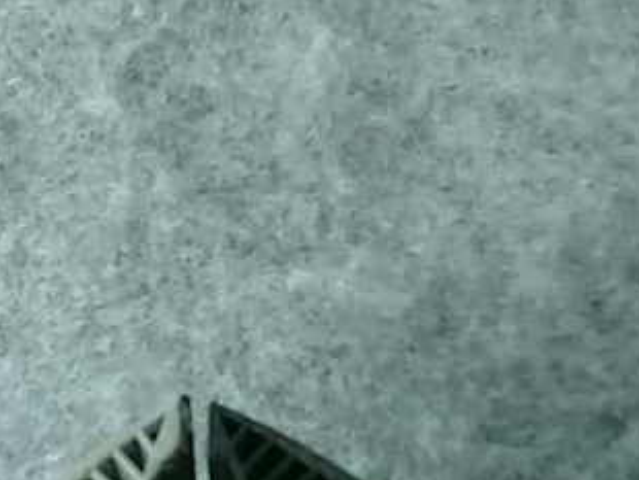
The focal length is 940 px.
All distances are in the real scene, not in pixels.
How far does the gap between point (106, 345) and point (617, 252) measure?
8.4 centimetres

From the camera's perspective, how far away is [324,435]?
0.15m

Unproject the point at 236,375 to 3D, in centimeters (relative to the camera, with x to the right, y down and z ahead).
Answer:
(-1.4, 2.3, 15.3)

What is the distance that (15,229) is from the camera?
0.536ft

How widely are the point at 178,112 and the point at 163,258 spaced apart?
26mm

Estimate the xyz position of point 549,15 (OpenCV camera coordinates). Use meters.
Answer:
(0.036, -0.035, 0.152)

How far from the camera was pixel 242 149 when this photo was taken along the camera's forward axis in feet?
0.52

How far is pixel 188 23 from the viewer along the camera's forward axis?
0.16 m

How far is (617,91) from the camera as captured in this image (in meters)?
0.15

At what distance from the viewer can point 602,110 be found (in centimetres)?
14.8

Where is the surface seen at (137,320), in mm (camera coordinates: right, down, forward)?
(-31, 14, 157)

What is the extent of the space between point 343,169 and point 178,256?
0.03 metres

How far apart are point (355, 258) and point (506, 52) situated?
4.0 cm

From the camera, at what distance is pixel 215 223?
15.7 cm

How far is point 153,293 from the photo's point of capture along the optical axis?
0.16 metres

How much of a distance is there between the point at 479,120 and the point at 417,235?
21 millimetres

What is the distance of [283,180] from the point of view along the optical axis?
0.511 feet
